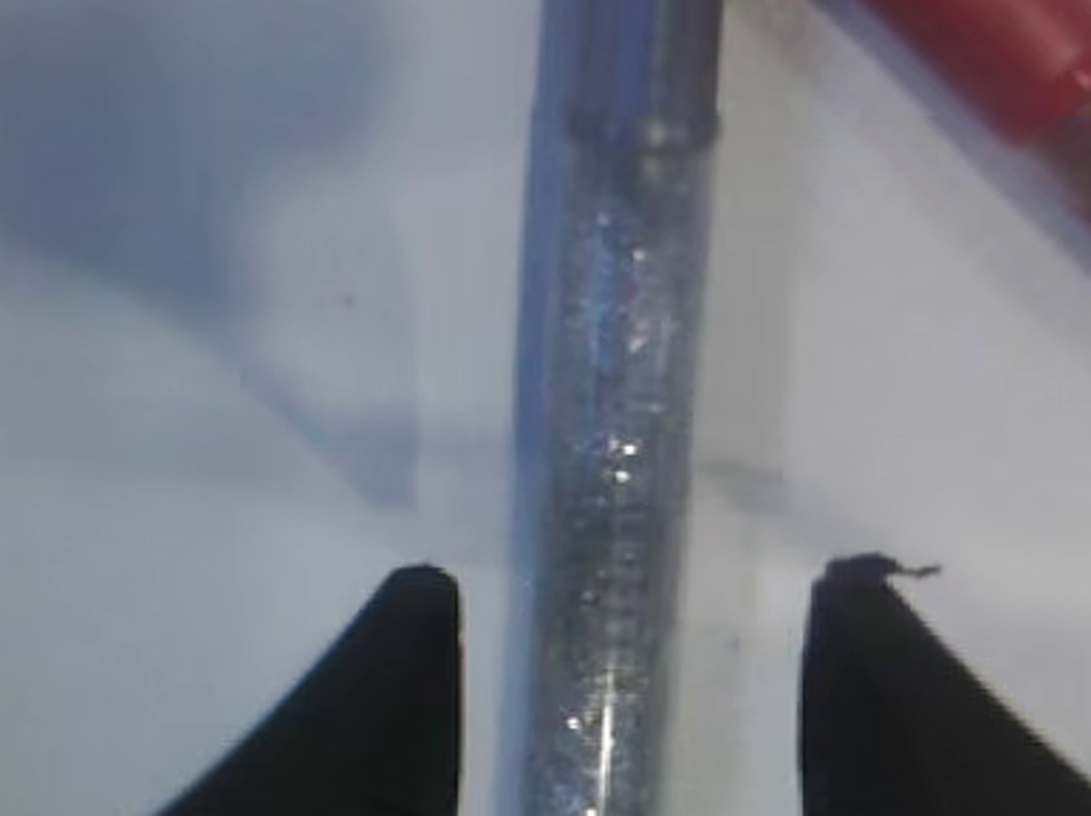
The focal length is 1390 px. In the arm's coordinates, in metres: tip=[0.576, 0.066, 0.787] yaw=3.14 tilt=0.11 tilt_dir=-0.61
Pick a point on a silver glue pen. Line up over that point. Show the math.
Silver glue pen: pixel (620, 427)
Spot straight below the gripper: (641, 588)
Offset right in the picture ≈ -0.002 m
Offset up in the picture ≈ 0.016 m
Picture right, in the arm's axes = (cos(yaw), sin(yaw)) = (cos(3.14), sin(3.14)) = (-1.000, 0.002)
Picture up, in the arm's axes = (-sin(yaw), cos(yaw)) = (-0.002, -1.000)
Move = offset right · picture right + offset up · picture up = -0.002 · (-1.000, 0.002) + 0.016 · (-0.002, -1.000) = (0.002, -0.016) m
New position = tip + move = (0.576, 0.066) + (0.002, -0.016) = (0.578, 0.050) m
Distance to move = √(0.002² + (-0.016)²) = 0.016 m
Already lined up (within 0.02 m)? 0.016 < 0.02, so yes
